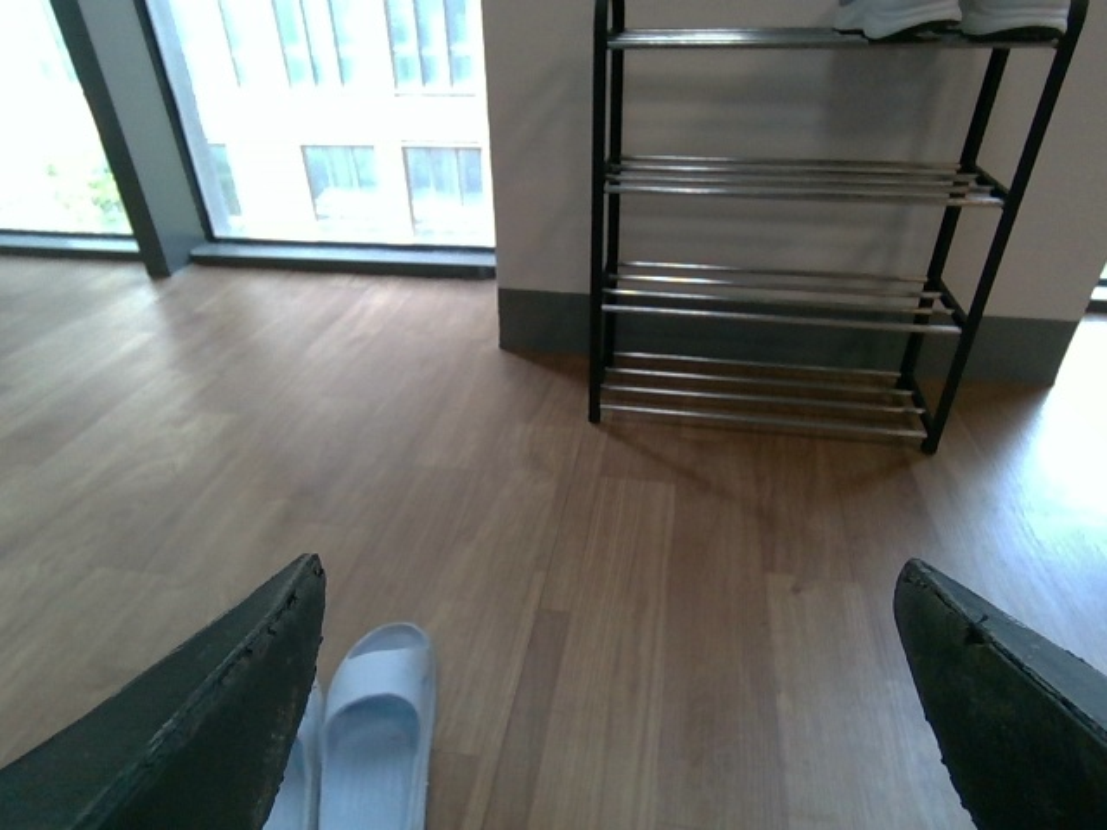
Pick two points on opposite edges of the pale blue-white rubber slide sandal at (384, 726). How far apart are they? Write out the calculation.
Actual size: about 9.4 cm
Endpoints: (324, 724), (433, 728)
Size in pixels = sqrt((433 - 324)^2 + (728 - 724)^2) = 109 px
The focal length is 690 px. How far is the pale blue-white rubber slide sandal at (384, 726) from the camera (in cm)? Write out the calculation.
Distance = focal length * actual size / size in pixels = 690 * 9.4 / 109 = 59.5 cm
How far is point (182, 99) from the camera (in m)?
1.594
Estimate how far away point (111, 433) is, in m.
1.030
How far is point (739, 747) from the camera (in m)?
0.616
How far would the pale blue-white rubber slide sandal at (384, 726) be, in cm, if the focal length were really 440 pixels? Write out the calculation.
Distance = focal length * actual size / size in pixels = 440 * 9.4 / 109 = 37.9 cm
